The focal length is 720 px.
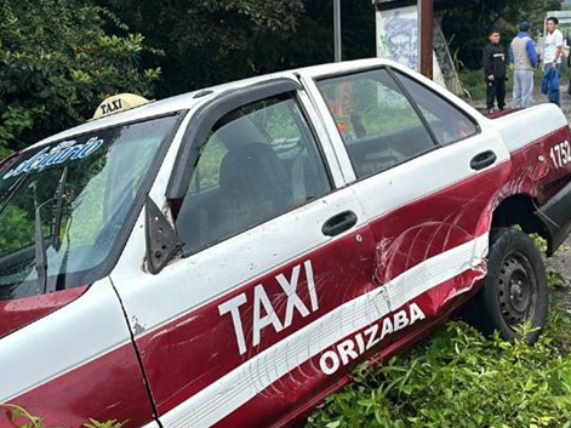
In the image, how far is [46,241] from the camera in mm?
2597

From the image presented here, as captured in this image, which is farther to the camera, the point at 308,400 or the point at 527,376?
the point at 527,376

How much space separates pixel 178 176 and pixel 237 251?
34cm

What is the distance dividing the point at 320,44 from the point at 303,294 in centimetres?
1614

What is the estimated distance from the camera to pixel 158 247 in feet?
7.97

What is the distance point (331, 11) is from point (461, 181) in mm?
16687

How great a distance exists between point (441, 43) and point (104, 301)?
1749cm

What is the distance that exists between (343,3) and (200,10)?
668 cm

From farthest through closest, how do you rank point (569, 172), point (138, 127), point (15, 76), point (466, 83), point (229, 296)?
point (466, 83) → point (15, 76) → point (569, 172) → point (138, 127) → point (229, 296)

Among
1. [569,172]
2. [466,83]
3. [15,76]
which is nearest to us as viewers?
[569,172]

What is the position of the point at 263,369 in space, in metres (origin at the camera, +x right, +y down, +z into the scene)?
(-0.08, 0.56, 2.62)

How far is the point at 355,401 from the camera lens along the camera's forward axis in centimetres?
314

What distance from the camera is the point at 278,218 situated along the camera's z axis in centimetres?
285

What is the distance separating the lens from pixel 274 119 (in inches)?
123

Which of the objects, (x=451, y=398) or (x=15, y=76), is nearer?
(x=451, y=398)

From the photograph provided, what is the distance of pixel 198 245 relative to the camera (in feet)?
8.55

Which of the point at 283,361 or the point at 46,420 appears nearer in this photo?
the point at 46,420

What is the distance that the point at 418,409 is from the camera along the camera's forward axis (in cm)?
324

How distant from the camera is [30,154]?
10.7 feet

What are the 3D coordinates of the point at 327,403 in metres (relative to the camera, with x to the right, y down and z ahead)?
(0.18, 0.81, 3.08)

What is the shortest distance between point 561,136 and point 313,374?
258 cm

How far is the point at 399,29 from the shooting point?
1103cm

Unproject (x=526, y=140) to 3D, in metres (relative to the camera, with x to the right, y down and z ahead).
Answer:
(1.41, -0.43, 4.14)
